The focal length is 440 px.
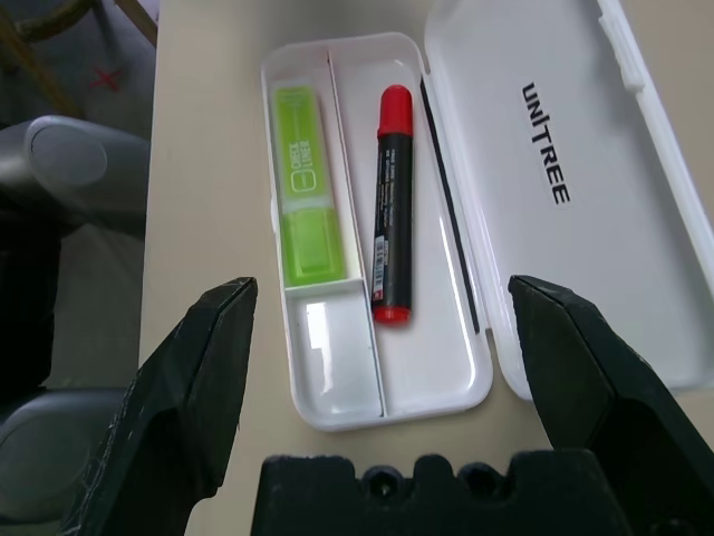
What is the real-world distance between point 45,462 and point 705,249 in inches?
15.49

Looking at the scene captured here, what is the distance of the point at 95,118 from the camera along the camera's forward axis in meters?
1.154

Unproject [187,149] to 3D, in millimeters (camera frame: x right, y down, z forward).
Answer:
(-88, -64, 237)

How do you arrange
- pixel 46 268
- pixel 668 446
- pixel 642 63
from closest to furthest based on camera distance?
pixel 668 446 < pixel 642 63 < pixel 46 268

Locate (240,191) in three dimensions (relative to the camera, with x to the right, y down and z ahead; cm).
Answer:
(-5.7, -4.0, 22.9)

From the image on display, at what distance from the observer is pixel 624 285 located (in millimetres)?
145

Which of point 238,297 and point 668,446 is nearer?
point 668,446

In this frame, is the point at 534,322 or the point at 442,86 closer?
the point at 534,322

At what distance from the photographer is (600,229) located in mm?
153

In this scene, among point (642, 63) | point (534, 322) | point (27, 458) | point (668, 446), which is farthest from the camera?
point (27, 458)

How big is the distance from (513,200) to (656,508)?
0.452 feet

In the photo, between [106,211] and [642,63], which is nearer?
[642,63]

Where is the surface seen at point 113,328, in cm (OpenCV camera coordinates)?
(-55.5, 14.2, 102.5)

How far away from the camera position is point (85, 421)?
0.334m

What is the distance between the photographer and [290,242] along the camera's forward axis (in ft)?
0.678

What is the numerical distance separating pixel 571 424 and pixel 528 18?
0.549ft

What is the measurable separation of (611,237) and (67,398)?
0.373 meters

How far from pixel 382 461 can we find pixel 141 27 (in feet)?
4.426

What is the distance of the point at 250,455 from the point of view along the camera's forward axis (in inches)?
7.59

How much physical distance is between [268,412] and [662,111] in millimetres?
186

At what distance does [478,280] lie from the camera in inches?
7.91

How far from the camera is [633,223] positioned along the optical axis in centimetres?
14.3

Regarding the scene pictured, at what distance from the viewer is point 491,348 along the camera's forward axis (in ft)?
0.652
